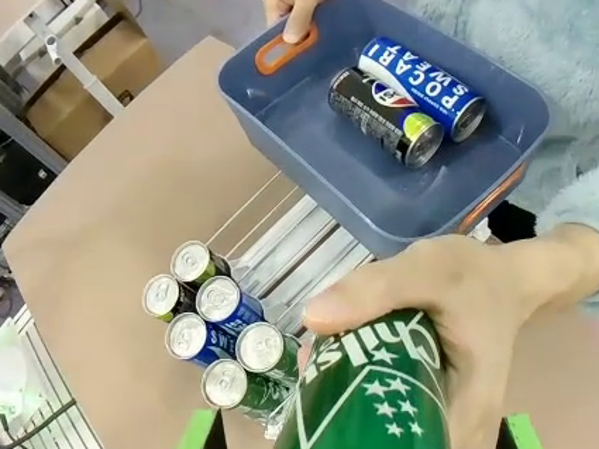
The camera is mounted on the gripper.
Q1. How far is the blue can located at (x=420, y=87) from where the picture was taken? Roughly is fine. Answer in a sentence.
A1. The camera is 18 in from the blue can located at (x=420, y=87).

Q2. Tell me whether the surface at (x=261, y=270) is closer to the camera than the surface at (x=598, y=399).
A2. no

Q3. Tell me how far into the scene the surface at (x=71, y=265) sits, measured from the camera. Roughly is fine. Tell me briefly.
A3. Looks like 32 in.

